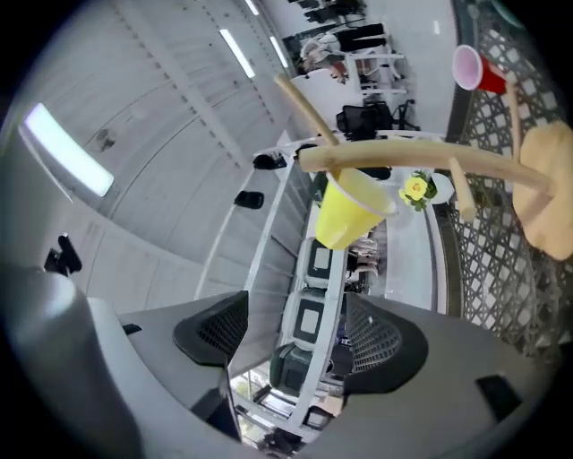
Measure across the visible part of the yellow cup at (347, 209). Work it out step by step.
True size: about 5.7 cm
Endpoints: (328, 183), (364, 232)
Size in the image = sqrt((364 - 328)^2 + (232 - 183)^2) = 61 px
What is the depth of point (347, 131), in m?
1.894
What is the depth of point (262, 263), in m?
0.734
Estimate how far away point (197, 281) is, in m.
1.510
